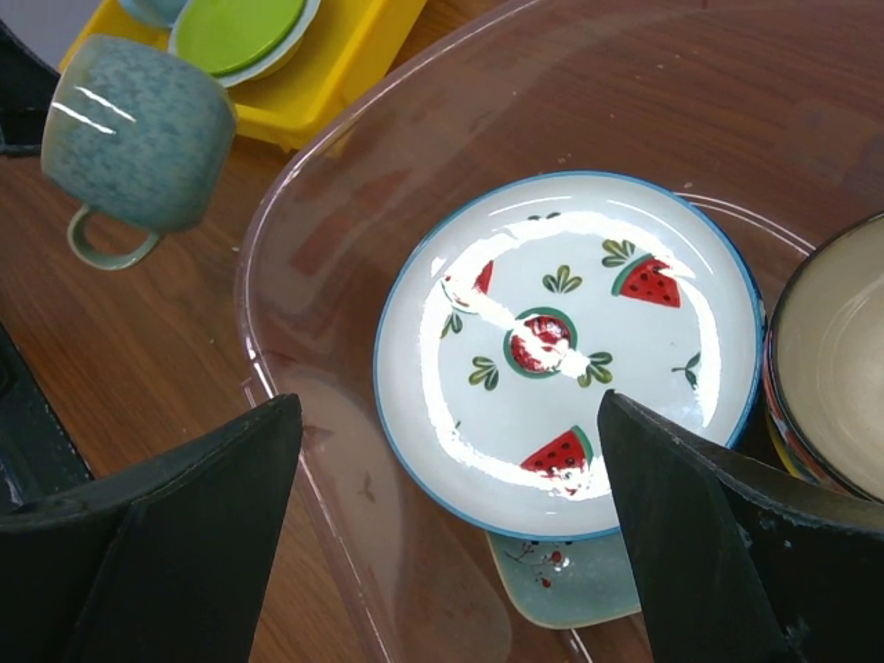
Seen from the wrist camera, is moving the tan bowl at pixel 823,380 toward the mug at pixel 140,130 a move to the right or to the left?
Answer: Left.
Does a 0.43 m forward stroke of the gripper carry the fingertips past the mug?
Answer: Yes.
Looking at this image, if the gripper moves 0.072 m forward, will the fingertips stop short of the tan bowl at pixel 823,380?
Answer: No.
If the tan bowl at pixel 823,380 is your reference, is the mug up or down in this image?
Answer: Up.
